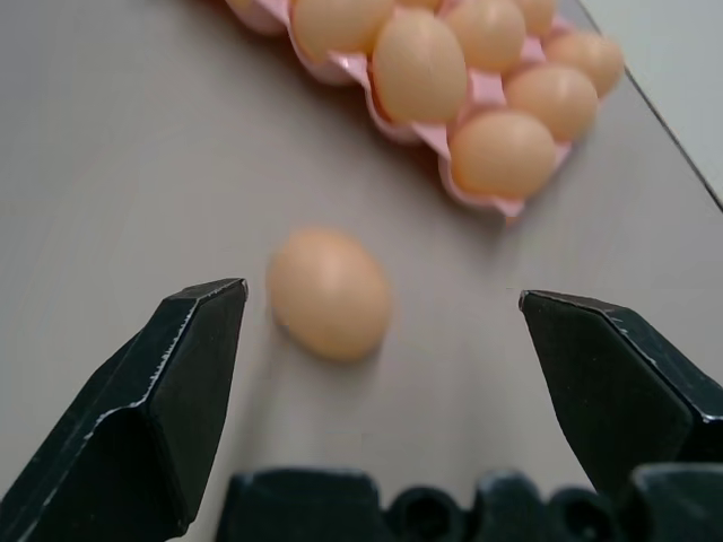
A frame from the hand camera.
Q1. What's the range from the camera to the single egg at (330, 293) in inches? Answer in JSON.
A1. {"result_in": 5.4}

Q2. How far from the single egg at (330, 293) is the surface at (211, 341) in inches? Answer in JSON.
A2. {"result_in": 2.5}

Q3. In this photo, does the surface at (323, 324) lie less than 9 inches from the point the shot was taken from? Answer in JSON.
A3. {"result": true}

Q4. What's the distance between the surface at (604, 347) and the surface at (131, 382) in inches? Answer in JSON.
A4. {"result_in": 2.8}

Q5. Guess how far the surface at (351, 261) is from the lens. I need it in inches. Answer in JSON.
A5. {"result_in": 5.6}

